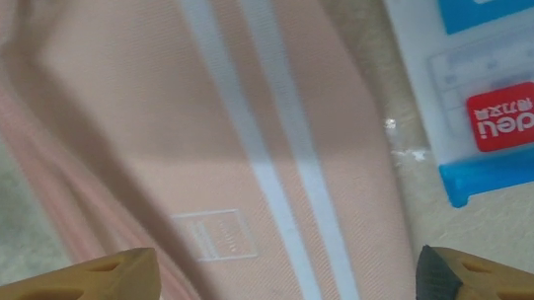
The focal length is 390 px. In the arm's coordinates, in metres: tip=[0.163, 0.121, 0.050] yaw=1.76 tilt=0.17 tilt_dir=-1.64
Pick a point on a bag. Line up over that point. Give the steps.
Bag: at (169, 84)
Going straight down, the gripper lands at: (310, 176)
Error right in the image ≈ -0.045 m
Error up in the image ≈ 0.031 m
Image right, in the arm's axes = (cos(yaw), sin(yaw)) = (cos(1.76), sin(1.76)) = (-0.188, 0.982)
Image up, in the arm's axes = (-sin(yaw), cos(yaw)) = (-0.982, -0.188)
Move = error right × image right + error up × image up = -0.045 × (-0.188, 0.982) + 0.031 × (-0.982, -0.188) = (-0.022, -0.050) m
New position = tip + move = (0.163, 0.121) + (-0.022, -0.050) = (0.141, 0.071) m
Length of the move = √((-0.022)² + (-0.050)²) = 0.055 m
Lined up before the move (within 0.02 m)? 0.055 ≥ 0.02, so no
